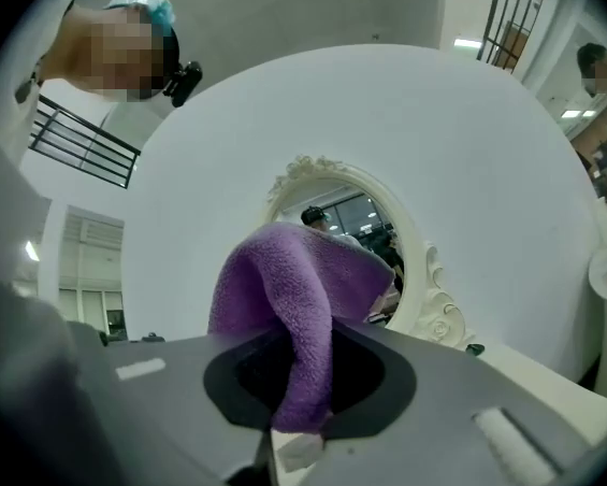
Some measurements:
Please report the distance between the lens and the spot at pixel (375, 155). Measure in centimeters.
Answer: 47.4 cm
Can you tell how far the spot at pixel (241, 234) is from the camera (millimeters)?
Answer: 609 mm
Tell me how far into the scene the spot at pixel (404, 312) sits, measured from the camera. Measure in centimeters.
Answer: 39.6 cm
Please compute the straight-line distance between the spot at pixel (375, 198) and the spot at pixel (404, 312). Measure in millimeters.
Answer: 357 mm
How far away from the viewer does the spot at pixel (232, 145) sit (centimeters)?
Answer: 72.9 cm
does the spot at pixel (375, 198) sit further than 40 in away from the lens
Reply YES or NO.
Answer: NO
